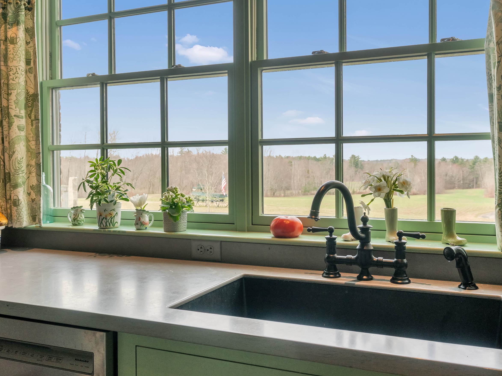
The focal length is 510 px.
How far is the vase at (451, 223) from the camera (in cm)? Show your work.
Endpoints: (453, 208), (454, 245)
Actual size ≈ 11.2 cm
Size in the image = √((454 − 453)² + (245 − 208)²) = 37 px
Depth = focal length × actual size / size in the image = 510 × 11.2 / 37 = 154.4 cm
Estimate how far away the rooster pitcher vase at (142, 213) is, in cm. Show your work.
Endpoints: (138, 194), (145, 229)
Actual size ≈ 13.3 cm
Size in the image = √((145 − 138)² + (229 − 194)²) = 36 px
Depth = focal length × actual size / size in the image = 510 × 13.3 / 36 = 188.4 cm
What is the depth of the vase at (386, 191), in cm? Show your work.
Endpoints: (391, 167), (391, 242)
Actual size ≈ 23.7 cm
Size in the image = 242 − 167 = 75 px
Depth = focal length × actual size / size in the image = 510 × 23.7 / 75 = 161.2 cm
